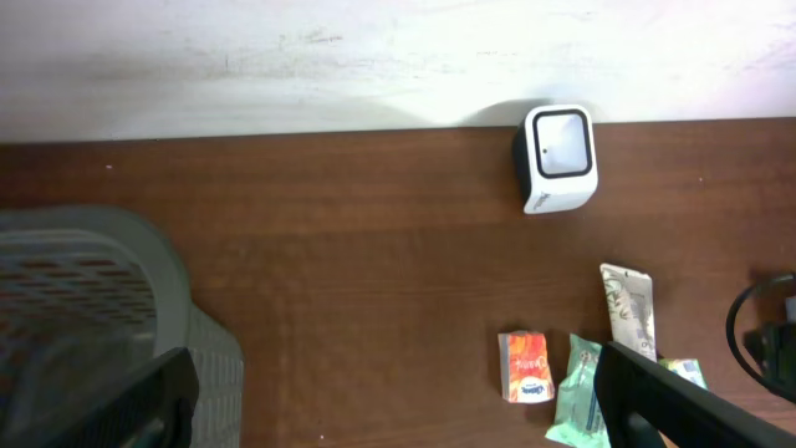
Vertical direction in the photo, the packet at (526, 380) to the grey basket at (97, 310): up.
With respect to the grey basket at (97, 310), the packet is positioned to the right in the frame.
